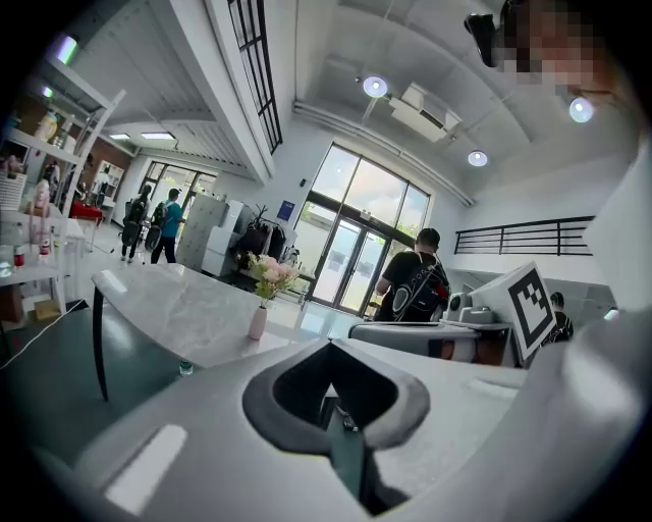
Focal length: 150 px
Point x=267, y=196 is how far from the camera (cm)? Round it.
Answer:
Approximately 347 cm.
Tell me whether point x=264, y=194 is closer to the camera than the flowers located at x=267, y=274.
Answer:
No.
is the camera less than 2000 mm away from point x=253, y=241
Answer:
No.
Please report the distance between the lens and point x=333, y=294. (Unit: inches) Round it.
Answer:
Approximately 159 in.
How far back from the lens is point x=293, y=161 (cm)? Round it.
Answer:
Approximately 352 cm.
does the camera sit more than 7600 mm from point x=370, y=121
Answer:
No.
